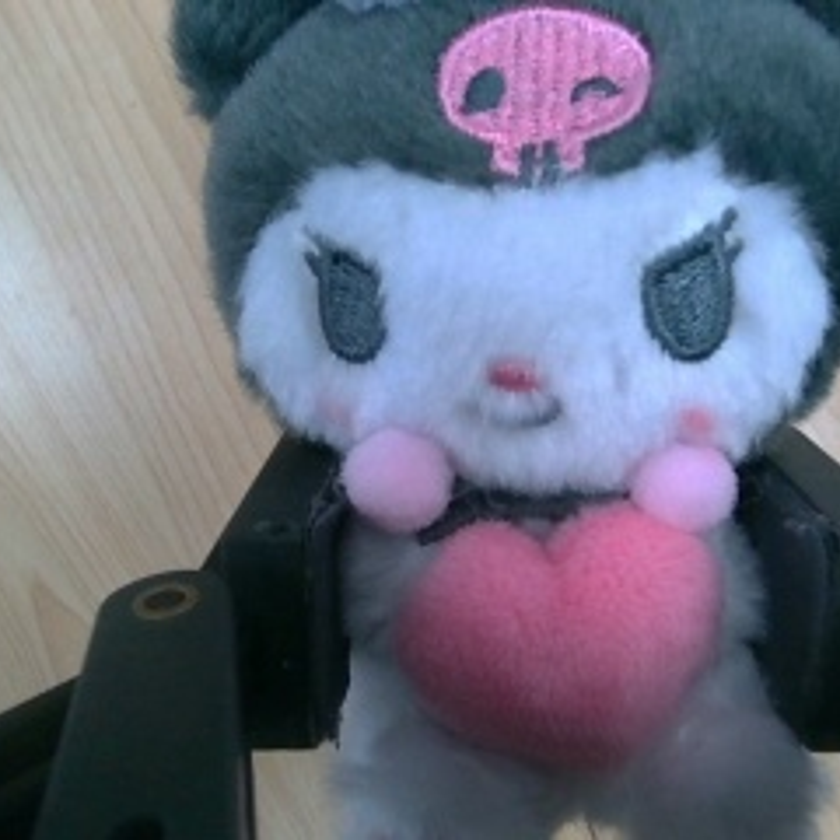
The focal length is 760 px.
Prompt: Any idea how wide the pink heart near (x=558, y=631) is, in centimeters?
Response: Something like 2.7 centimeters.

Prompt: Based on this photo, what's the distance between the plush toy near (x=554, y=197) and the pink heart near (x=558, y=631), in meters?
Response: About 0.040 meters.

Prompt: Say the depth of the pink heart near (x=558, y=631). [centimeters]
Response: Looks like 7.1 centimeters.

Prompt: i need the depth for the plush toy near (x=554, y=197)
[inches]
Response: The plush toy near (x=554, y=197) sits about 2.7 inches away.

